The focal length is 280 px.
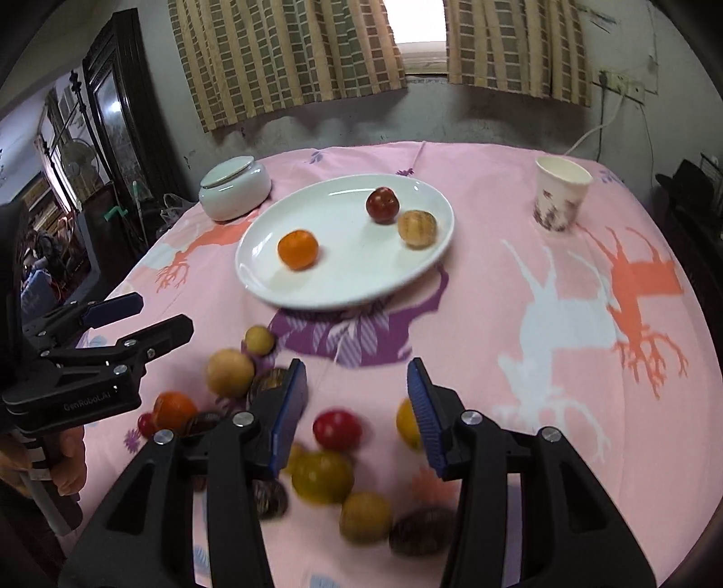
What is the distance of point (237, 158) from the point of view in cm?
43.1

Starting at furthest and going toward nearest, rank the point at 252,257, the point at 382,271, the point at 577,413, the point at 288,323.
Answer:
the point at 252,257
the point at 382,271
the point at 288,323
the point at 577,413

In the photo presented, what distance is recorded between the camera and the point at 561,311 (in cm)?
20.4

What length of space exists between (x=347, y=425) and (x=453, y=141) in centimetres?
101.1

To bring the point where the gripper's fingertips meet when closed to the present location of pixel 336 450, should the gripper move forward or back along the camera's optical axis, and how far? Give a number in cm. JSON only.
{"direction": "forward", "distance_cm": 3.3}

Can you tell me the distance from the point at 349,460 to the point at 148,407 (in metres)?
0.221

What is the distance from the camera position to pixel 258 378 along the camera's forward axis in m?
0.200

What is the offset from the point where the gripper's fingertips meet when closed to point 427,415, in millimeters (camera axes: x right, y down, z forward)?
(21, 1, -50)

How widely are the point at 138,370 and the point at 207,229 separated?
0.412m

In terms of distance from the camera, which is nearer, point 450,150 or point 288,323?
point 288,323

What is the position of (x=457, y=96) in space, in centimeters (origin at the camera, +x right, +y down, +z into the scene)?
(34.1, -67.9, 72.5)

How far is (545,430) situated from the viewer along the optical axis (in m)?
0.059

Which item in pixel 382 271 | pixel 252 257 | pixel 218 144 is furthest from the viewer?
pixel 218 144

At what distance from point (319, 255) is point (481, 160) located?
0.334 metres

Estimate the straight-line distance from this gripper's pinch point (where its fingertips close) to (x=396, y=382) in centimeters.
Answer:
8.3

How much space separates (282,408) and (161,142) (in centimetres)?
167.9

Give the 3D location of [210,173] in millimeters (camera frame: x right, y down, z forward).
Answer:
(-268, -221, 420)

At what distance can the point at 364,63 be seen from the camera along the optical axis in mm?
644

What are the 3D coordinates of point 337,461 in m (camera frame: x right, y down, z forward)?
(-0.012, 0.098, 0.143)

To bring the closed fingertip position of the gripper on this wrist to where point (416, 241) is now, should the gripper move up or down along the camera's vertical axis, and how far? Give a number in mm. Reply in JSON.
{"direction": "up", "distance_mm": 92}

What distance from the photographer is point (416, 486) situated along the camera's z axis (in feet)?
0.485

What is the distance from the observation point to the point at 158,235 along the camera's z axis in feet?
3.445

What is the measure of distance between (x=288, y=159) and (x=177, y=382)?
514 millimetres

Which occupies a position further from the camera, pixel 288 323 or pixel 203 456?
pixel 288 323

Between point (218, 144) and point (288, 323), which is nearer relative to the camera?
point (288, 323)

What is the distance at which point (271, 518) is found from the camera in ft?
0.440

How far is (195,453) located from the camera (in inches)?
2.39
